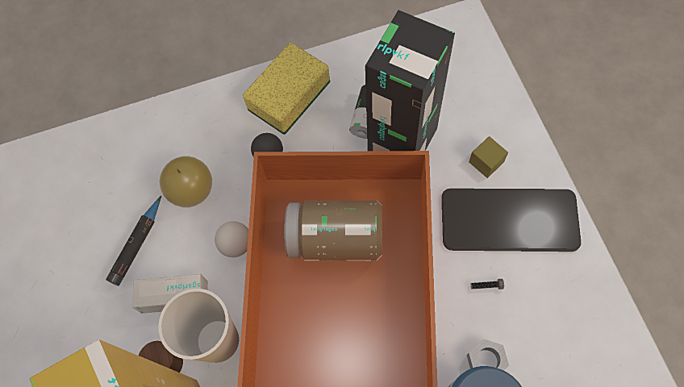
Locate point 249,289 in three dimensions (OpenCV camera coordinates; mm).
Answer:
(-99, 103, 706)

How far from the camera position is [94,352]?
1.557 ft

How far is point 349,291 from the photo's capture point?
767 mm

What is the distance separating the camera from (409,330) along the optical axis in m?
0.747

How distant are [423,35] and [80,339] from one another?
51.5cm

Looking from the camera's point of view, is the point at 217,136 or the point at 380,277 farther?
the point at 217,136

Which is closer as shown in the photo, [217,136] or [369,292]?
[369,292]

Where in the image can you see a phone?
[510, 219]

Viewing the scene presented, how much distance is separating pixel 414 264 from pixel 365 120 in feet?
0.612

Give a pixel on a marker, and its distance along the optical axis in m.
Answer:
(133, 245), 0.787 m

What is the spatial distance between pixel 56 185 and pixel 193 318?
273 mm

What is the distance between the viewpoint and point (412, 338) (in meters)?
0.744

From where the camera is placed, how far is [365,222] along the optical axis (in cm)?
72.4

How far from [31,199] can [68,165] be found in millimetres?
61

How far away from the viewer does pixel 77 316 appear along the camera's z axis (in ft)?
2.543

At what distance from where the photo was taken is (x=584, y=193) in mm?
1450

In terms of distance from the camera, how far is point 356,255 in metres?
0.736

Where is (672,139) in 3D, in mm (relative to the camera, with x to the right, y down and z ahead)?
(743, -122, 1487)
